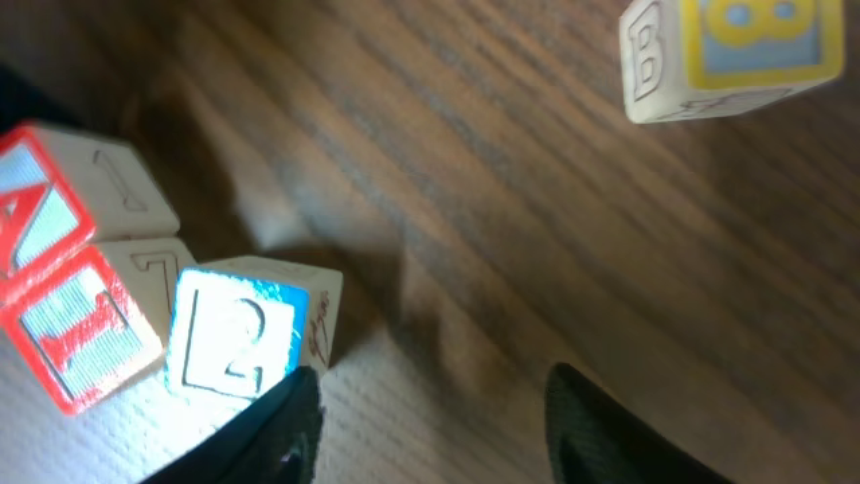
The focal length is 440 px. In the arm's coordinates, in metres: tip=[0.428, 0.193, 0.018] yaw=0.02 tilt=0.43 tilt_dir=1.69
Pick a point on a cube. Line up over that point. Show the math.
Cube: at (85, 323)
Spot straight below the gripper: (430, 364)
Offset right in the image ≈ -0.076 m
Offset up in the image ≈ 0.017 m
Image right, in the arm's axes = (cos(yaw), sin(yaw)) = (cos(0.02), sin(0.02)) = (1.000, 0.020)
Image up, in the arm's axes = (-sin(yaw), cos(yaw)) = (-0.020, 1.000)
Move = offset right × image right + offset up × image up = -0.076 × (1.000, 0.020) + 0.017 × (-0.020, 1.000) = (-0.076, 0.015) m
Goal = tip + move = (0.428, 0.193) + (-0.076, 0.015) = (0.352, 0.208) m
Distance to move = √((-0.076)² + 0.015²) = 0.077 m
Lined up to begin with (within 0.02 m)? 0.077 ≥ 0.02, so no
